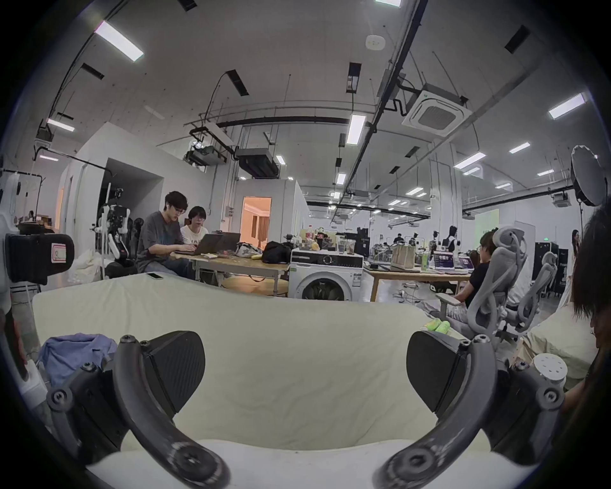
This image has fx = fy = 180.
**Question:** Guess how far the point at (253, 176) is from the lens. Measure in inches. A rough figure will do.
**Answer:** 239

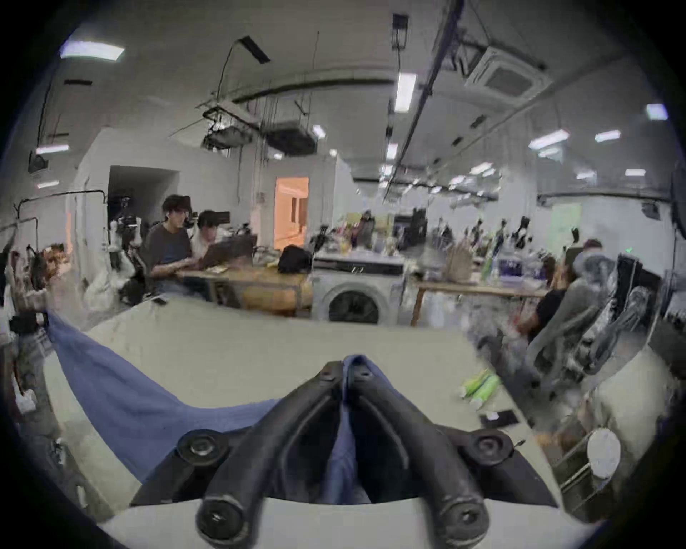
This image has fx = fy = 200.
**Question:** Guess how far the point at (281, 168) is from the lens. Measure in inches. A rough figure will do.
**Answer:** 221

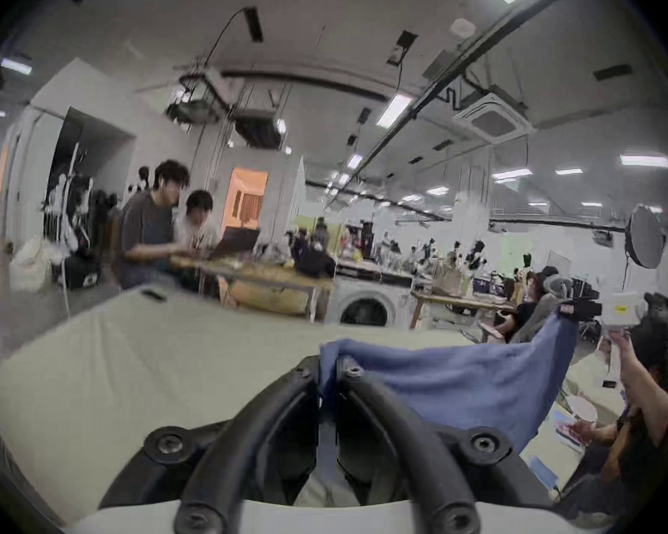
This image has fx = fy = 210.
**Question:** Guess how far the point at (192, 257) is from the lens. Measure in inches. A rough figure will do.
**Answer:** 41

